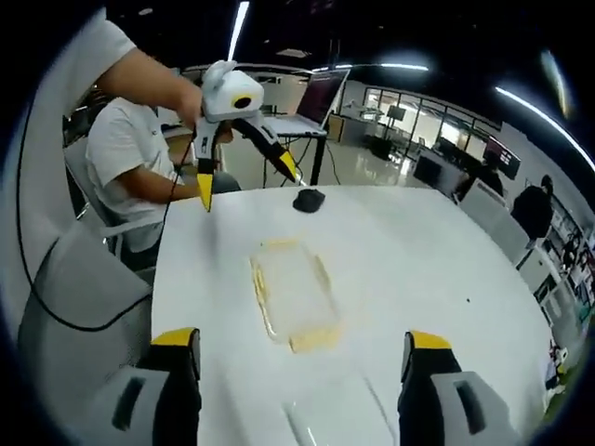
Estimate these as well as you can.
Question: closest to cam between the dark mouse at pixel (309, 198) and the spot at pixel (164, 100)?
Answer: spot at pixel (164, 100)

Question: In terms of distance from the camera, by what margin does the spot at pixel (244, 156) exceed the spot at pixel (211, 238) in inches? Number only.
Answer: 95.6

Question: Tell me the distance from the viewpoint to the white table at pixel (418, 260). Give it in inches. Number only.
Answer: 15.4

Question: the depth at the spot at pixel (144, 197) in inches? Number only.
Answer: 19.3

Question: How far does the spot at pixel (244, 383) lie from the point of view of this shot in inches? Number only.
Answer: 7.0

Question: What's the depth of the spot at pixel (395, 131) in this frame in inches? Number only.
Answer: 166.3

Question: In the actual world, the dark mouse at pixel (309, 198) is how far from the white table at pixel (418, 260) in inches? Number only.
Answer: 11.9

